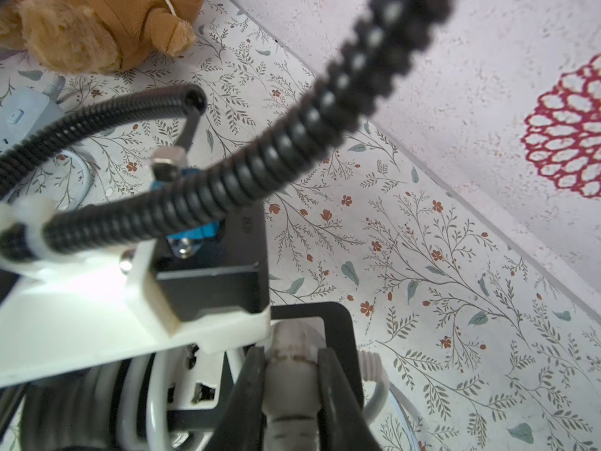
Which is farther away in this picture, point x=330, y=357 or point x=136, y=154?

point x=136, y=154

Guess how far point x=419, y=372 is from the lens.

313 mm

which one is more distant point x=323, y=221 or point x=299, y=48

point x=299, y=48

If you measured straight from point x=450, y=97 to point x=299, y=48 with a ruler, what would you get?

285 mm

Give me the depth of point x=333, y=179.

389 mm

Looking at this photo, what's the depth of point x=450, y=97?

372 mm

